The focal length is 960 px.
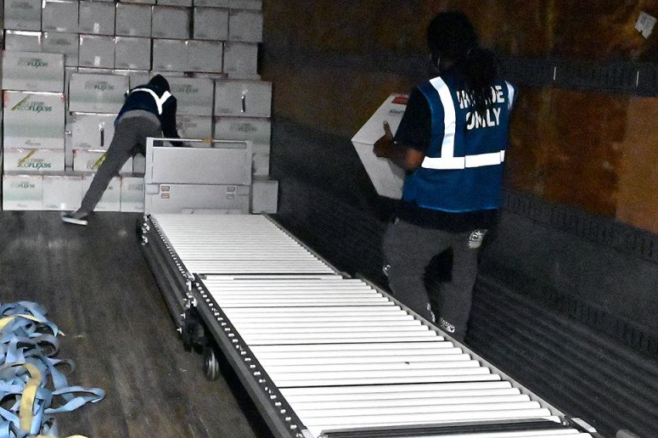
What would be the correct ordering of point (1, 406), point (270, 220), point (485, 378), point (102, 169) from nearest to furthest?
point (485, 378) < point (1, 406) < point (270, 220) < point (102, 169)

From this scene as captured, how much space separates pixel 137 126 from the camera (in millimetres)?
7816

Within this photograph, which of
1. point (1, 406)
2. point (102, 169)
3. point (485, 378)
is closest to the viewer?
point (485, 378)

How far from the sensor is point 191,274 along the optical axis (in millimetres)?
4636

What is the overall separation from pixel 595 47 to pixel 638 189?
24.7 inches

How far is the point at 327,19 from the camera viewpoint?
7.33m

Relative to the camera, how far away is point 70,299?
563cm

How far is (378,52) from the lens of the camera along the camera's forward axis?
20.2 ft

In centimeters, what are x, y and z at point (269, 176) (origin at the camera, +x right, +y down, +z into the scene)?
(-56, -40, 908)

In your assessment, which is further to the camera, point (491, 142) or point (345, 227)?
point (345, 227)

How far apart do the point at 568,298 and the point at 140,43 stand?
5.89 meters

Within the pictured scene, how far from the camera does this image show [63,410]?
3903mm

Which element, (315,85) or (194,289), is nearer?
(194,289)

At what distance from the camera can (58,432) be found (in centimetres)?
373

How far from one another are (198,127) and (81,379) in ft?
15.6

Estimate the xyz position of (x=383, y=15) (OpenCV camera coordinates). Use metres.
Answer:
(0.34, -1.29, 6.09)

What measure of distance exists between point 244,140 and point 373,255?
3.27 meters

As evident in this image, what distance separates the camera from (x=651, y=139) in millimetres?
3372

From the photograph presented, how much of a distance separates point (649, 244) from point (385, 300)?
1327mm

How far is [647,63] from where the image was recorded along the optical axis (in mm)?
3400

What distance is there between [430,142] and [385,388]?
4.02ft

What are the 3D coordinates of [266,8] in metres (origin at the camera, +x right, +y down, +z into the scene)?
(-0.59, -1.97, 9.00)

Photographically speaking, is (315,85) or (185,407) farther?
(315,85)
